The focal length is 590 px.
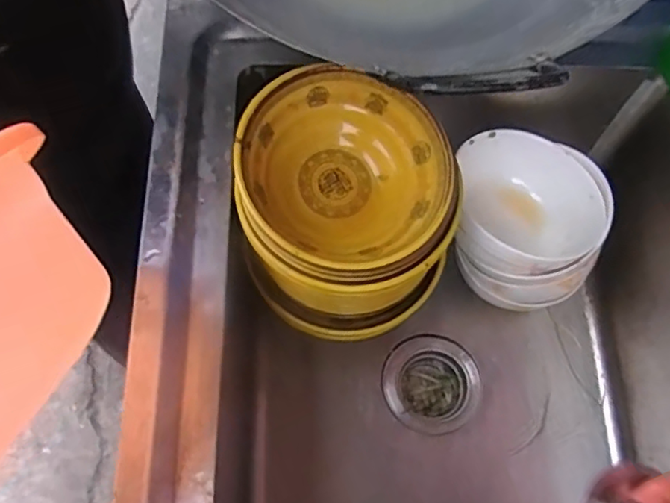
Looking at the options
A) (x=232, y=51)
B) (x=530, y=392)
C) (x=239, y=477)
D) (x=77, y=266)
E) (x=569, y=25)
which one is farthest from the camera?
(x=530, y=392)

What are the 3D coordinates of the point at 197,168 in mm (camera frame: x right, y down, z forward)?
(-115, -70, 501)

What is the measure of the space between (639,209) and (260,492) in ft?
1.634

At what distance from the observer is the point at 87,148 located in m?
0.700

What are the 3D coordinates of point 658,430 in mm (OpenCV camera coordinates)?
(317, 176, 578)

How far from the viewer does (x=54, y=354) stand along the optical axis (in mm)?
273

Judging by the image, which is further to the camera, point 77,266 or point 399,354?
point 399,354

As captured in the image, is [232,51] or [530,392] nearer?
[232,51]

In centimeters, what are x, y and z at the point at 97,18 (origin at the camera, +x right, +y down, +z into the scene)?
(-22.8, -22.4, 57.8)

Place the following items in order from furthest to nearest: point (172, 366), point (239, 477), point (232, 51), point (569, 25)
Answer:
1. point (239, 477)
2. point (232, 51)
3. point (569, 25)
4. point (172, 366)

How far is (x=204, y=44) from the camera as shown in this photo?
54.9 centimetres

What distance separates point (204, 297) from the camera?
456mm

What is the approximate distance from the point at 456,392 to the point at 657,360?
0.217m

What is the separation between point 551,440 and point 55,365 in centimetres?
54.4

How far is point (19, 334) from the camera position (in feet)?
0.849

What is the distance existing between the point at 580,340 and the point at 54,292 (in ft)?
1.984

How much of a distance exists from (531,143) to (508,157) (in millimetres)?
28

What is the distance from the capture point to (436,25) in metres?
0.554

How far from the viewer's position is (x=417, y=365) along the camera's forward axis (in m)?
0.713

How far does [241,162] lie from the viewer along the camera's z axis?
456 mm

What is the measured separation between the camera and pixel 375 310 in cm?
56.0

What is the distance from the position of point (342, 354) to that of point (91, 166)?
37.6 centimetres

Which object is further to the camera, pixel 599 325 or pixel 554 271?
pixel 599 325
